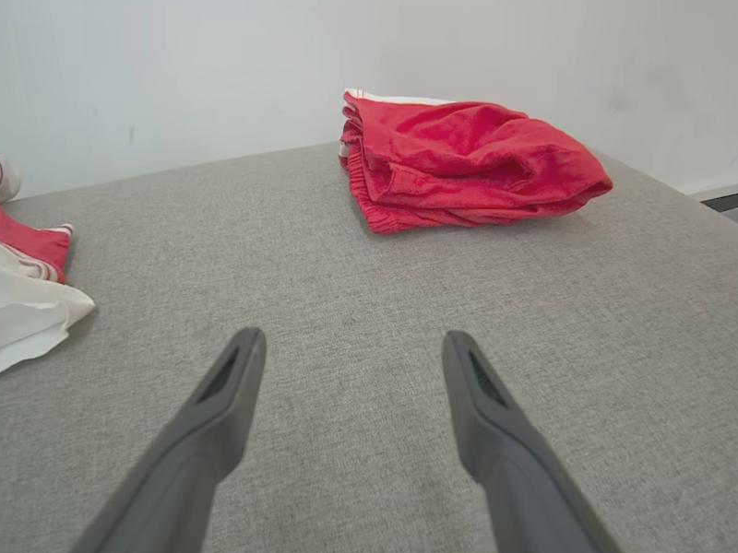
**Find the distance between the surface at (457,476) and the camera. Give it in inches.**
6.6

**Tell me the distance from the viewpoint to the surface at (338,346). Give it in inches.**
8.3

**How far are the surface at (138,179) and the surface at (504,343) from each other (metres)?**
0.342

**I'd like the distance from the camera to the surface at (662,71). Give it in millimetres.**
731

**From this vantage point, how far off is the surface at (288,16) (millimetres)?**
531

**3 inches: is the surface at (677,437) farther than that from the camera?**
Yes.

